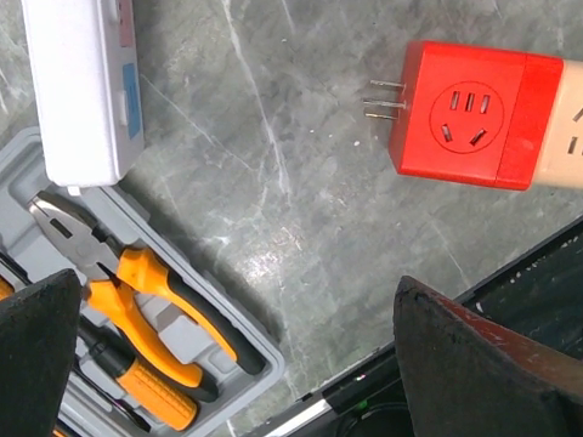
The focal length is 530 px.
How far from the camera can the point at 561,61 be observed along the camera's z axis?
0.736ft

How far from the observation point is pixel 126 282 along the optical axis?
286 millimetres

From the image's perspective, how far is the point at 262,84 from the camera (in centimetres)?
28.2

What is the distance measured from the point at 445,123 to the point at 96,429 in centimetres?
27.0

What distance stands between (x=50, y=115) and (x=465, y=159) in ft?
0.581

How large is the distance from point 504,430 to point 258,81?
0.230 m

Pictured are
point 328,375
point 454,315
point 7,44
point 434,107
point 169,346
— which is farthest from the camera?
point 328,375

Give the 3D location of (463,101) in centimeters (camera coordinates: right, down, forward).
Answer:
(7.3, -5.0, 23.0)

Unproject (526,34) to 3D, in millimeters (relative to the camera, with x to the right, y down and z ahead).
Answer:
(123, -97, 284)

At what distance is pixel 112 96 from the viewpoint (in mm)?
207

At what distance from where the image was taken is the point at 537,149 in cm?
23.5

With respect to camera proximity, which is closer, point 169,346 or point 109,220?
point 109,220

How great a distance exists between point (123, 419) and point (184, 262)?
12.1cm

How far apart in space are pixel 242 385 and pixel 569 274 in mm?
211

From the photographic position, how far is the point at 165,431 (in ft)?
1.094

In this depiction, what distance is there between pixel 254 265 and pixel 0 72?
0.579 feet

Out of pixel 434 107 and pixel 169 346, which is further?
pixel 169 346

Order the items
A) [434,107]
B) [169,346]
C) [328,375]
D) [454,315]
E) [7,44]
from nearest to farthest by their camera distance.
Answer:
1. [454,315]
2. [434,107]
3. [7,44]
4. [169,346]
5. [328,375]

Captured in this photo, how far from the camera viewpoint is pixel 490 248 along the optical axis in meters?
0.322

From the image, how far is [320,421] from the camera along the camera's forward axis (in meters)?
0.347

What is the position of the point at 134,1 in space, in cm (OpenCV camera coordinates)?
(-8.1, -11.1, 26.4)

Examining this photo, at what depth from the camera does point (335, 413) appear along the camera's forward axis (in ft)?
1.131

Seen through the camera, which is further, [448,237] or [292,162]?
[448,237]
